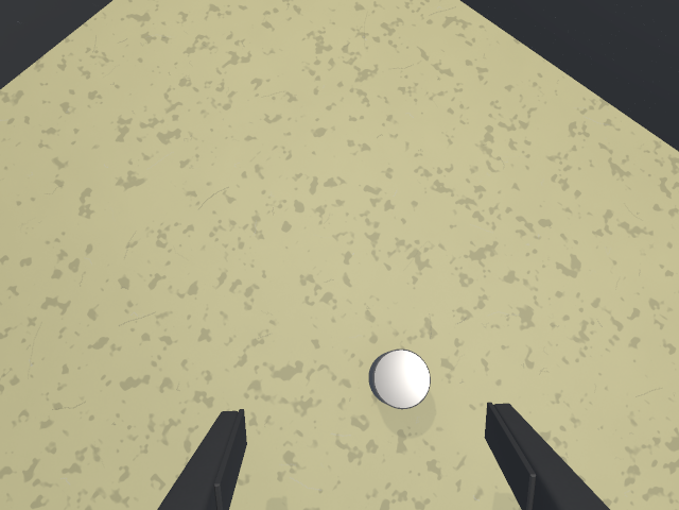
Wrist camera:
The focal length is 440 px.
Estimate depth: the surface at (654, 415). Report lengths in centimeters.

20.8 cm

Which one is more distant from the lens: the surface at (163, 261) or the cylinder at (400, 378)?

The surface at (163, 261)

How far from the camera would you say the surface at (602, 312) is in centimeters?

22.0 cm

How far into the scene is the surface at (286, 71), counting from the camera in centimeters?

25.1 cm

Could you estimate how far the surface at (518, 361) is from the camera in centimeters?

21.3 cm

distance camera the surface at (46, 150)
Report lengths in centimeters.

23.5 cm

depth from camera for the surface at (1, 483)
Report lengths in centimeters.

19.3 cm

